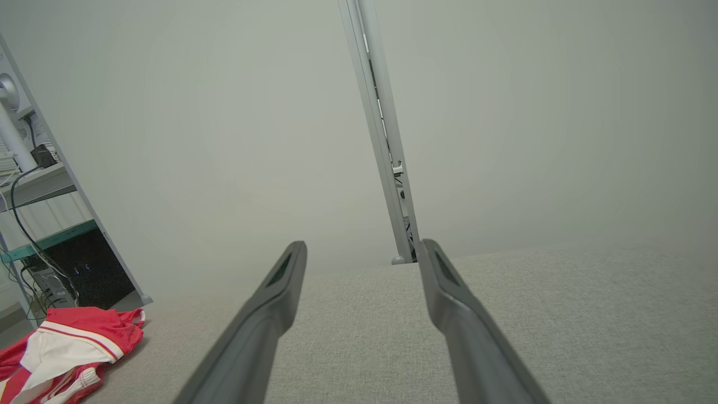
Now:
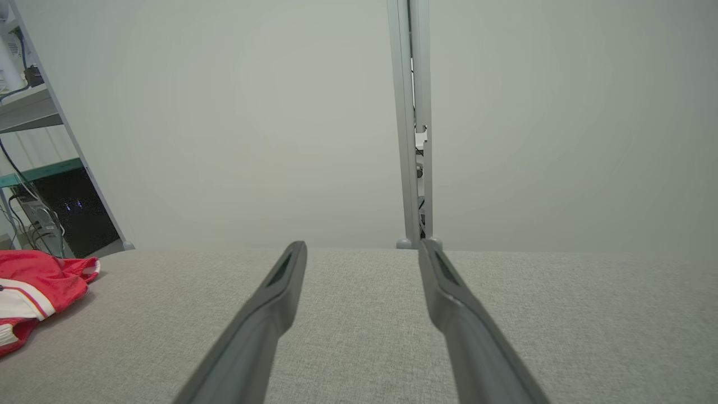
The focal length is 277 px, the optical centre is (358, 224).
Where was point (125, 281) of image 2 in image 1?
[170, 324]
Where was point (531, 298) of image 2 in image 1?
[492, 286]
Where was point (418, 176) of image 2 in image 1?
[401, 197]
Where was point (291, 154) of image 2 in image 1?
[290, 197]
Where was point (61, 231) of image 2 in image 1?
[75, 295]
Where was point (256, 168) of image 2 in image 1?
[261, 213]
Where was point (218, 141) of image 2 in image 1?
[225, 194]
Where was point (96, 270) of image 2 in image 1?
[142, 319]
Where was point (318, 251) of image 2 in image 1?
[326, 276]
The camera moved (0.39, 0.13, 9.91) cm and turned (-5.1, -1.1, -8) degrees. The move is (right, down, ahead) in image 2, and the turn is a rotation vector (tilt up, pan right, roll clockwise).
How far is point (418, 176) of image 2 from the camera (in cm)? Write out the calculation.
In image 1: (401, 197)
Lens distortion: small
With the camera's turn undone = (401, 197) rotated by (5.1, 1.1, 8) degrees = (412, 179)
Shift in x = 412 − 418 = -6 px, too small to triangulate
Estimated depth ≈ 61.9 cm
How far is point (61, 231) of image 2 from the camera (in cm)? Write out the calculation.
In image 1: (75, 295)
Lens distortion: too large to triangulate
Estimated depth ≈ 139.7 cm
